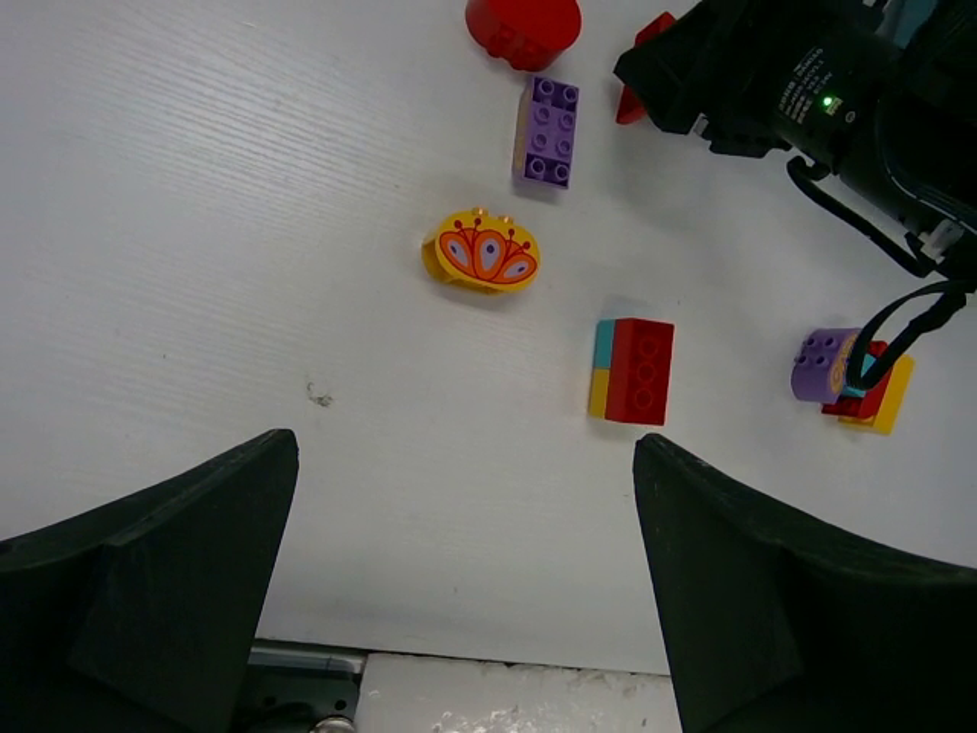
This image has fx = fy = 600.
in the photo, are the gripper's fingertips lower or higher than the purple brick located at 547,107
lower
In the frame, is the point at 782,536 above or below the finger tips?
below
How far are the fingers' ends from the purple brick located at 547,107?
around 26.9 cm
